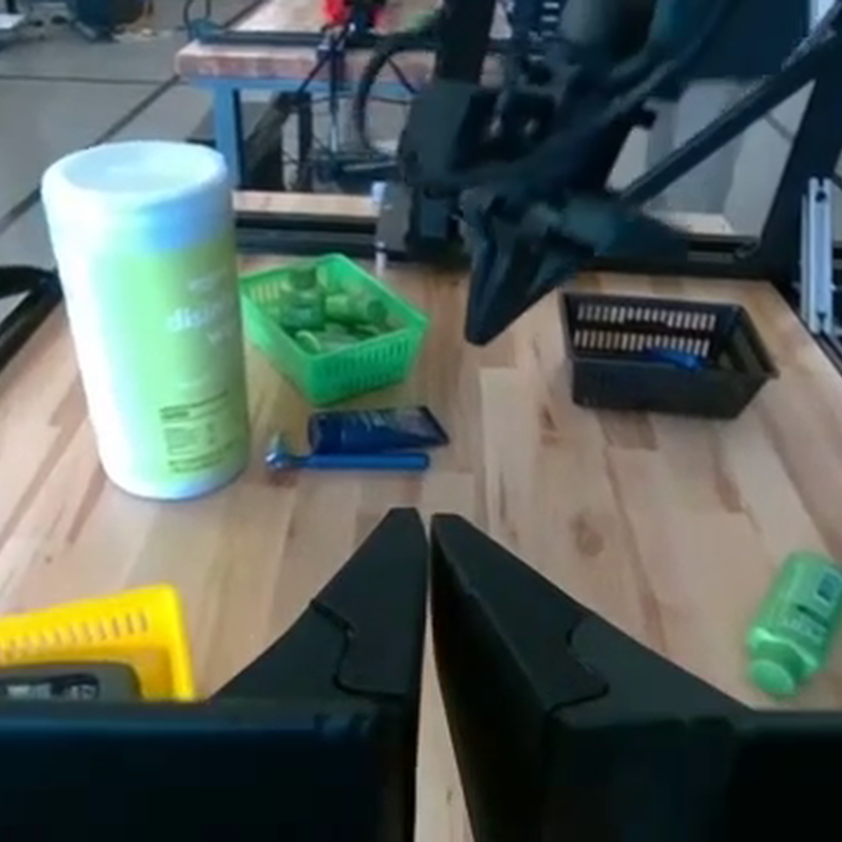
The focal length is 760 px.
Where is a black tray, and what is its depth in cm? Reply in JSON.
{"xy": [623, 328], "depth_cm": 66.6}
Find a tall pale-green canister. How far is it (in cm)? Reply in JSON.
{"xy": [134, 195], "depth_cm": 40.2}
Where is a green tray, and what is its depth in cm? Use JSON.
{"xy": [333, 375], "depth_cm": 59.4}
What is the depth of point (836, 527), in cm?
51.1
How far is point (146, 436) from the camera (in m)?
0.49
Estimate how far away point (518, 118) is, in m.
0.36
